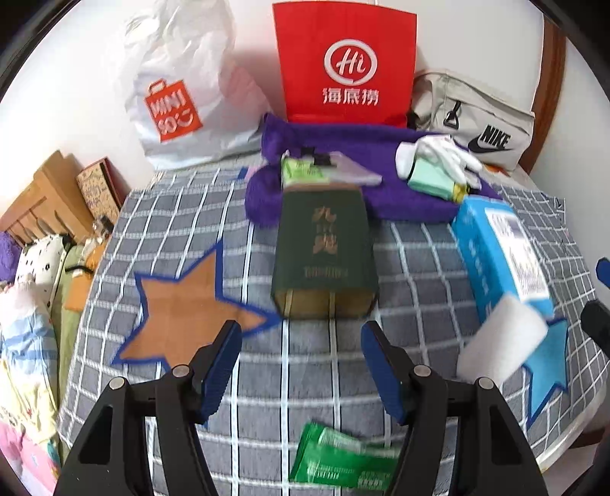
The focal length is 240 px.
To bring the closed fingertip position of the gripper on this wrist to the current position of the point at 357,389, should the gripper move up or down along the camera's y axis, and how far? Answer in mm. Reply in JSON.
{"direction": "down", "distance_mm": 68}

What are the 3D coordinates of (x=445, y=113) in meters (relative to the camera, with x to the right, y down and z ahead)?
(0.276, -0.290, 0.315)

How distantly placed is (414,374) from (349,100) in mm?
408

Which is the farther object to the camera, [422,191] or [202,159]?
[202,159]

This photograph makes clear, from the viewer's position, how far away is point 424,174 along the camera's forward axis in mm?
286

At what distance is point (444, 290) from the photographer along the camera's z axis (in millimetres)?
216

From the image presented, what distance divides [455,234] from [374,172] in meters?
0.15

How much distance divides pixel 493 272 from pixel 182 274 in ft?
1.08

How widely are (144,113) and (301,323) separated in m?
0.39

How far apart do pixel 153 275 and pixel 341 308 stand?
220mm

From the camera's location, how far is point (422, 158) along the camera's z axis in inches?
11.30

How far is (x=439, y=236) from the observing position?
0.834 feet

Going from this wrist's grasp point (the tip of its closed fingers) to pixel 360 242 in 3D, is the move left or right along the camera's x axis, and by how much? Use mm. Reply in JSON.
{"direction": "right", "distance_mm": 46}

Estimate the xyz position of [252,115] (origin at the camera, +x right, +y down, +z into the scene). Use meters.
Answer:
(-0.078, -0.239, 0.314)

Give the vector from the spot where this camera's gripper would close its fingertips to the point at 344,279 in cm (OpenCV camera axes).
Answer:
(3.1, -2.5, 3.1)

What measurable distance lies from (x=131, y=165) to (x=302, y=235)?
648 mm

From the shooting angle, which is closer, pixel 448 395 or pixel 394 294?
pixel 448 395

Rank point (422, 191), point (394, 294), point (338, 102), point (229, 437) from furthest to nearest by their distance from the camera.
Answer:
point (338, 102) > point (422, 191) > point (394, 294) > point (229, 437)

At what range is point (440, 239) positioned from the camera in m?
0.25

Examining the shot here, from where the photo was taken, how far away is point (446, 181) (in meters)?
0.27

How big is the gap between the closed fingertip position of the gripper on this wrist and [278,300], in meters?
0.05

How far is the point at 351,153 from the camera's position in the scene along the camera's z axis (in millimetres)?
352

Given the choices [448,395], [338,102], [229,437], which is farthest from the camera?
[338,102]

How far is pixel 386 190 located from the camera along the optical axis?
28.2 cm

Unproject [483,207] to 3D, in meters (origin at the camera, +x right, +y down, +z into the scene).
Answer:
(0.208, -0.066, 0.202)

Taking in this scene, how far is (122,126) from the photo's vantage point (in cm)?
39.8

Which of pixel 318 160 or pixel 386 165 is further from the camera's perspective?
pixel 386 165
